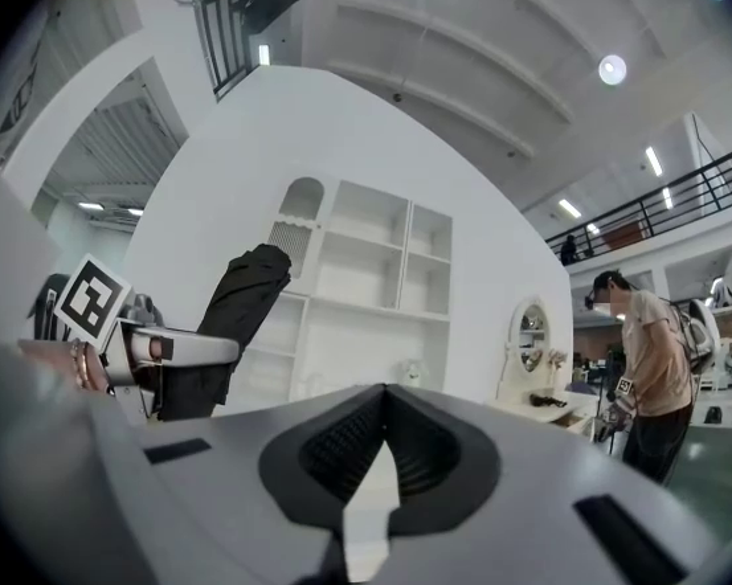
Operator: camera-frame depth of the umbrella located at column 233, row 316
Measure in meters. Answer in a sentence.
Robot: In camera coordinates, the umbrella located at column 233, row 316 has a depth of 0.20 m.
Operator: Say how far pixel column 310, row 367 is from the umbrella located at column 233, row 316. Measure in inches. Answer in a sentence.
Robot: The straight-line distance between pixel column 310, row 367 and the umbrella located at column 233, row 316 is 36 in.
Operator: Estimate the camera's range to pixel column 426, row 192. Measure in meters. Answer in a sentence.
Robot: In this image, the depth of pixel column 426, row 192 is roughly 1.36 m.
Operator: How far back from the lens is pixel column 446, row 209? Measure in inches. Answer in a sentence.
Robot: Along the camera's viewing axis, pixel column 446, row 209 is 54 in out.
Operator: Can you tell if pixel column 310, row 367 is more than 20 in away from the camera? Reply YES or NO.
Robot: YES
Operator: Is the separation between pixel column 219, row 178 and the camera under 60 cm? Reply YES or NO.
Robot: NO
